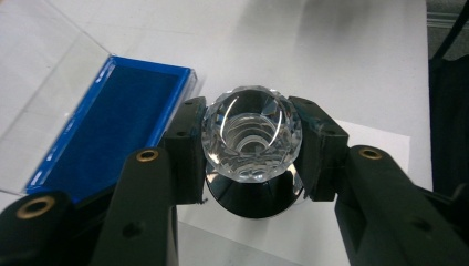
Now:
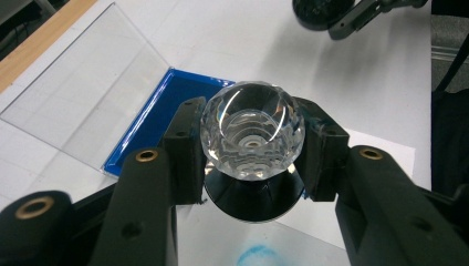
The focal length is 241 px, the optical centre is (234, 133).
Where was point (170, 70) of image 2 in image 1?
[111, 58]
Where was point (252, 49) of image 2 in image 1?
[214, 24]
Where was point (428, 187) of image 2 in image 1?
[430, 186]
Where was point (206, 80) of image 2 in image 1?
[156, 68]
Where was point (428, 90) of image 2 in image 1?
[425, 63]
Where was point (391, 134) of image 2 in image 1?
[383, 121]
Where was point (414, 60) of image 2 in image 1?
[406, 27]
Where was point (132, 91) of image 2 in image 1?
[69, 86]
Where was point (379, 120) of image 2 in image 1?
[369, 104]
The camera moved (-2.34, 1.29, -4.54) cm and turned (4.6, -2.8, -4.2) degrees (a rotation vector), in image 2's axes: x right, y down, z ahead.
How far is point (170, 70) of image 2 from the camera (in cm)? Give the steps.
Match in image 1: (111, 58)
Lens distortion: small
With the camera's turn undone = (111, 58) rotated by (-4.6, 2.8, 4.2) degrees = (133, 72)
Parallax in x = 133 - 170 = -37 px
Pixels from centre = 133 - 234 = -101 px
Depth = (focal length · move right - pixels from centre · move ahead) / parallax = (241 · (-2.34) - (-101) · (-4.54)) / (-37) = (-563.94 - 458.54) / (-37) = -1022.48 / (-37) = 27.6 cm
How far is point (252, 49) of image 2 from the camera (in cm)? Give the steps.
Match in image 1: (214, 24)
Lens distortion: small
With the camera's turn undone = (214, 24) rotated by (-4.6, 2.8, 4.2) degrees = (233, 46)
Parallax in x = 233 - 252 = -19 px
Pixels from centre = 233 - 234 = -1 px
Depth = (focal length · move right - pixels from centre · move ahead) / parallax = (241 · (-2.34) - (-1) · (-4.54)) / (-19) = (-563.94 - 4.54) / (-19) = -568.48 / (-19) = 29.9 cm
